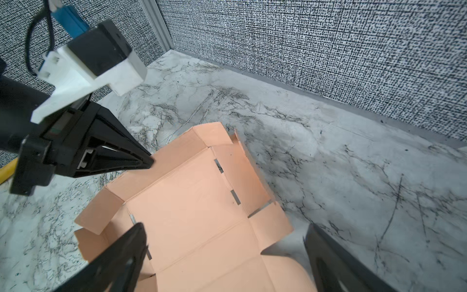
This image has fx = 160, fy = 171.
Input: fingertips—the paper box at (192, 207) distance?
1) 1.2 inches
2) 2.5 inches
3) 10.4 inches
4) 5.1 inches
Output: 4
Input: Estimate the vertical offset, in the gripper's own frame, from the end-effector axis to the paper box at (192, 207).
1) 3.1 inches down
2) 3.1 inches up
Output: 1
